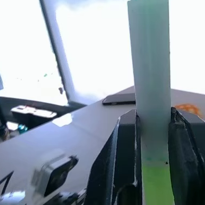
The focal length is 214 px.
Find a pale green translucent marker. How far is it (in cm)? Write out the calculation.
Pixel: (149, 75)
Edges: (136, 98), (169, 96)
Apparent size = sqrt((169 - 136)^2 + (98 - 96)^2) = 33 px
Physical size: about 1.4 cm
Depth = focal length * physical size / apparent size = 214 * 1.4 / 33 = 9.1 cm
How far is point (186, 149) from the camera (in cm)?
6.6
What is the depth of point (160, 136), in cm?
9.3
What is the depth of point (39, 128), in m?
0.70
